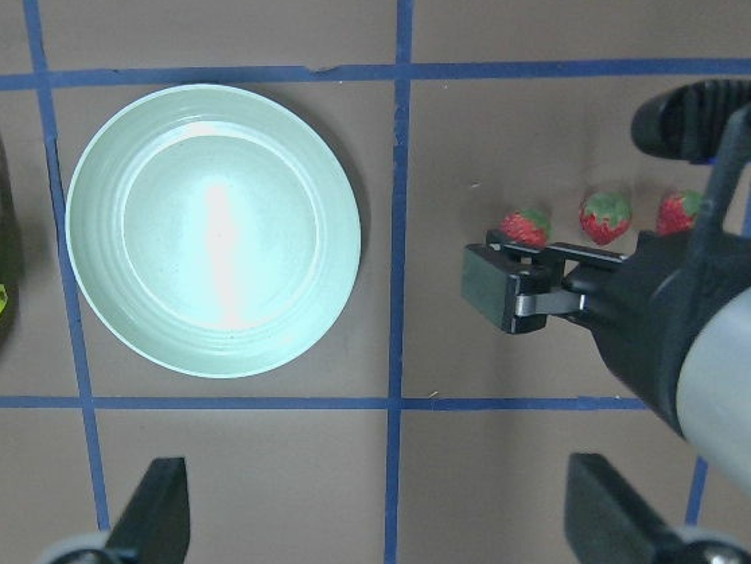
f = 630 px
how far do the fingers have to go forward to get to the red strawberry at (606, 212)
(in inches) Around 10.4 inches to go.
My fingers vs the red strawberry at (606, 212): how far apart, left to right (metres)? Best guess: 0.159 metres to the right.
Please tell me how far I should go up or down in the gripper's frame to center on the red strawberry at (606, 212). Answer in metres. It's 0.052 metres up.
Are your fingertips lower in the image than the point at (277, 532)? No.
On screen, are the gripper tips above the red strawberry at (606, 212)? No.
